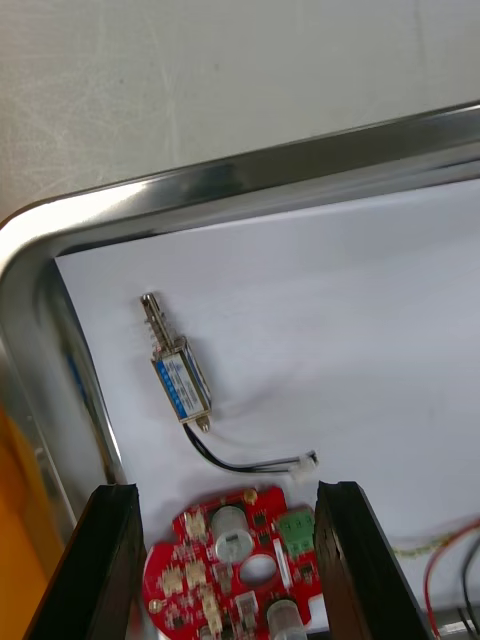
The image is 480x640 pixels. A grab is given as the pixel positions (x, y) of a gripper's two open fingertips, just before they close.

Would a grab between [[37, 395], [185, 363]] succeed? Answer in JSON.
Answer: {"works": false, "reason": "finger_hits_object"}

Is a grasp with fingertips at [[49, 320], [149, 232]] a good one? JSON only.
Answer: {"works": false, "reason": "misses"}

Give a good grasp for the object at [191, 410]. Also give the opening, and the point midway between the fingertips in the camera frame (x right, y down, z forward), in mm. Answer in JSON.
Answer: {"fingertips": [[137, 378], [220, 346]], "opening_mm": 36, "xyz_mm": [-21, 22, 161]}

